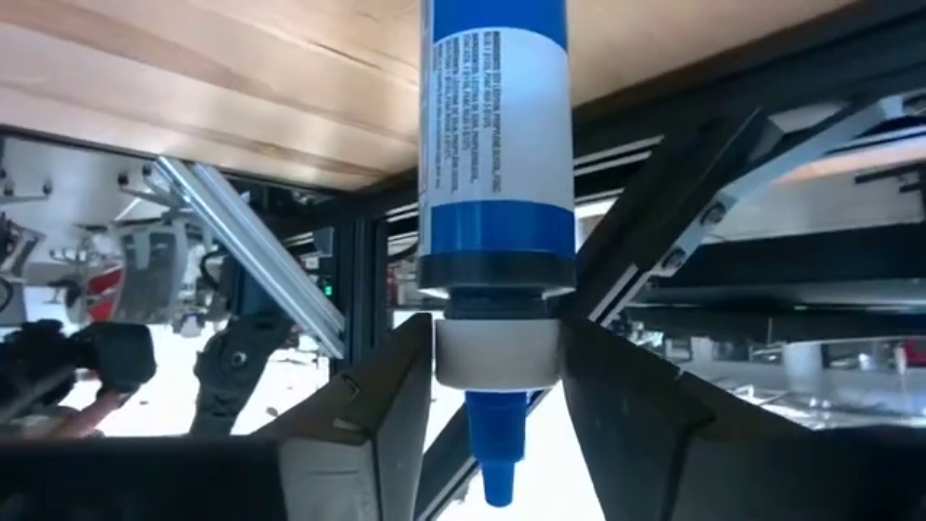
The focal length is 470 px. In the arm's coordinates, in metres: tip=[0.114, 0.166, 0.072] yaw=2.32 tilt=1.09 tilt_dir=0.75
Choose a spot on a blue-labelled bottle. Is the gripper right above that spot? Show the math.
Blue-labelled bottle: pixel (494, 145)
Spot straight below the gripper: (504, 3)
Error right in the picture: about -0.004 m
Error up in the picture: about 0.020 m (measured in the arm's xy plane; from this camera angle, the point appears below the landing spot)
Picture right, in the arm's axes = (cos(yaw), sin(yaw)) = (cos(2.32), sin(2.32)) = (-0.681, 0.732)
Picture up, in the arm's axes = (-sin(yaw), cos(yaw)) = (-0.732, -0.681)
Move = error right * picture right + error up * picture up = -0.004 * (-0.681, 0.732) + 0.020 * (-0.732, -0.681) = (-0.012, -0.017) m
Goal = tip + move = (0.114, 0.166) + (-0.012, -0.017) = (0.102, 0.149) m
Length of the move = sqrt((-0.012)^2 + (-0.017)^2) = 0.021 m
Lined up (within 0.02 m)? 0.021 >= 0.02, so no
